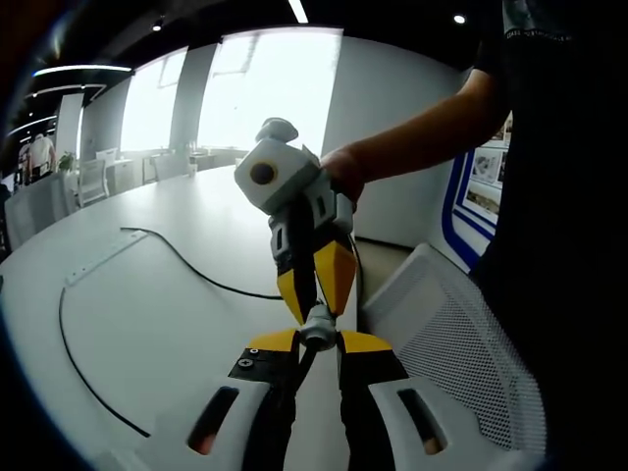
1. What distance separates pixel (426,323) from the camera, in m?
0.240
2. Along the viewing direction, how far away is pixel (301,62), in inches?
76.9
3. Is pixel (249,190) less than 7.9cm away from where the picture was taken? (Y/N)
N.
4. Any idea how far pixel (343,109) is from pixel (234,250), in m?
2.275
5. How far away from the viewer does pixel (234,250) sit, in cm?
47.8
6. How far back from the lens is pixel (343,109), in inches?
81.9
